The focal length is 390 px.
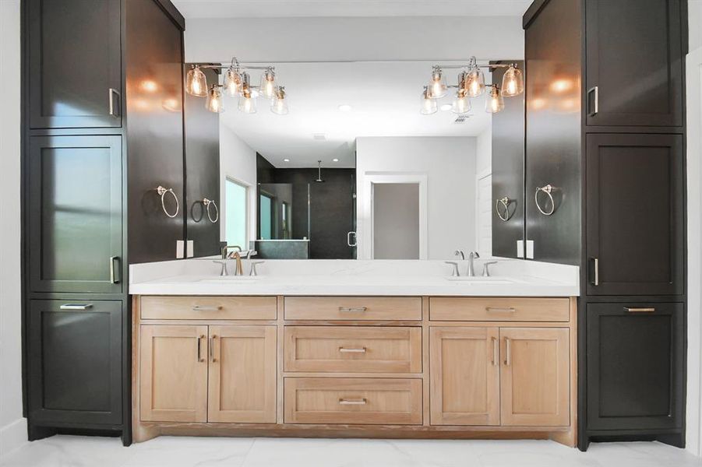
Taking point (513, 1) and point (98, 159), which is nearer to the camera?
point (98, 159)

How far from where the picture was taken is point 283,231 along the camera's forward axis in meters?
2.54

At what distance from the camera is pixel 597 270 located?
72.6 inches

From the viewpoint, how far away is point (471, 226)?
97.6 inches

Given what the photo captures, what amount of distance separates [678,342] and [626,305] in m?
0.32

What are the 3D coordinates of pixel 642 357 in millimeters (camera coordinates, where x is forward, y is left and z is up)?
(1871, -1413, -603)

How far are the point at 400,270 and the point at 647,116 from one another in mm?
1518

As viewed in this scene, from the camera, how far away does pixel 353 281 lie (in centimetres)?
215

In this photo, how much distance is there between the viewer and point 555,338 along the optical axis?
1887 mm

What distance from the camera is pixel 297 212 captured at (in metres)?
2.56

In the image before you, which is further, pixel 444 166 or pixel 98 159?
pixel 444 166

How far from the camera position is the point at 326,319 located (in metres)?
1.94

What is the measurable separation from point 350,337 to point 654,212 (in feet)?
5.28

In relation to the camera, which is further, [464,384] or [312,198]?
[312,198]

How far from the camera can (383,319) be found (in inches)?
76.0

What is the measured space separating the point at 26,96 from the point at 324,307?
185cm

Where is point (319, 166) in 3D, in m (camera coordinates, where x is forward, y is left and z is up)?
(2.56, 0.21, 0.45)

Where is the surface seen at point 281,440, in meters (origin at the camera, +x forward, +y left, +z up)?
(2.00, 0.36, -1.07)

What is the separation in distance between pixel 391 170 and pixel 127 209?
60.3 inches

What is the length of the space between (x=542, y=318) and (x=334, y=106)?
174 cm

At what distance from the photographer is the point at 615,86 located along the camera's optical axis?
6.15ft
